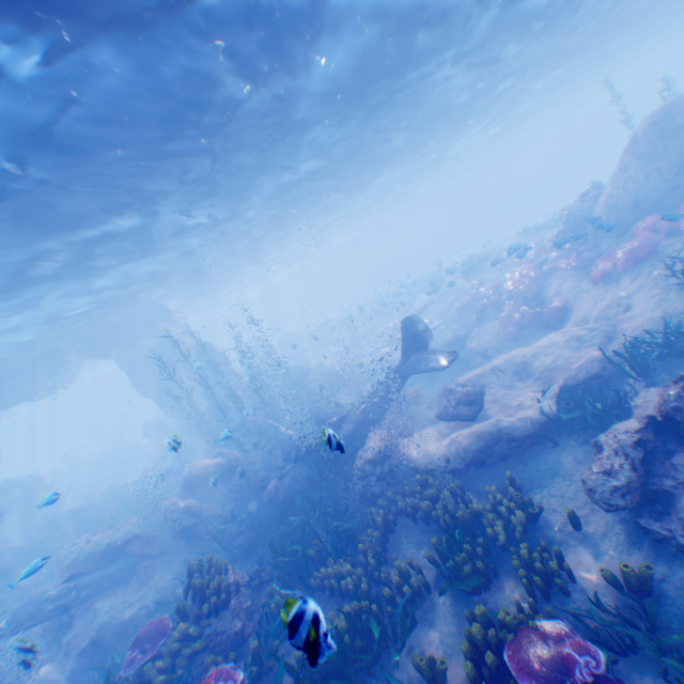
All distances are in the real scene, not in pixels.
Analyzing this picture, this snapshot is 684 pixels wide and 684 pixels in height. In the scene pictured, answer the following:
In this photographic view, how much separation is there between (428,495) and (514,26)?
815 inches

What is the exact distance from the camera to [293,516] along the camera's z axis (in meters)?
10.3

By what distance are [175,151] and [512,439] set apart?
14.0 m

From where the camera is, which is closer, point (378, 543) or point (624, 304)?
point (378, 543)

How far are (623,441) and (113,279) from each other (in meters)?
24.2

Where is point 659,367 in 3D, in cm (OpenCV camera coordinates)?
(792, 63, 852)

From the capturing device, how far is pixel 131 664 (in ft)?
23.1

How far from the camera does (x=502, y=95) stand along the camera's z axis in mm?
25500

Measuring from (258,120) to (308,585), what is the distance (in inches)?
577

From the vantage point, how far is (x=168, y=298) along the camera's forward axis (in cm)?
3284

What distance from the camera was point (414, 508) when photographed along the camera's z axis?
856cm

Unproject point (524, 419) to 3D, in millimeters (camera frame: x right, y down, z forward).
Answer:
(4762, 2025, 8938)

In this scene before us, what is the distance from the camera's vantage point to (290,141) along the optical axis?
1535 cm

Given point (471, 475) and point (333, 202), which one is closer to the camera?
point (471, 475)

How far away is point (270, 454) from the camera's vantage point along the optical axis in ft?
48.2

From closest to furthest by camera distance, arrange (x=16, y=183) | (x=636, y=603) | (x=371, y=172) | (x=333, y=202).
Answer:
1. (x=636, y=603)
2. (x=16, y=183)
3. (x=371, y=172)
4. (x=333, y=202)

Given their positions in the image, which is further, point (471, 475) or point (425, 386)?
point (425, 386)

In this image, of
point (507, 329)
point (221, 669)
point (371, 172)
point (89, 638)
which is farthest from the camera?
point (371, 172)

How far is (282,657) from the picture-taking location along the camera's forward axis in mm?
5535

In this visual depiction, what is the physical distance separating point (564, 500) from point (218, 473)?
13686 mm

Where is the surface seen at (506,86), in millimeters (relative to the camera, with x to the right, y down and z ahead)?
(11363, -17729, 23688)

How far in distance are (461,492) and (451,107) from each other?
2365cm

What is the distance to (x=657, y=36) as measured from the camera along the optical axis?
33406 mm
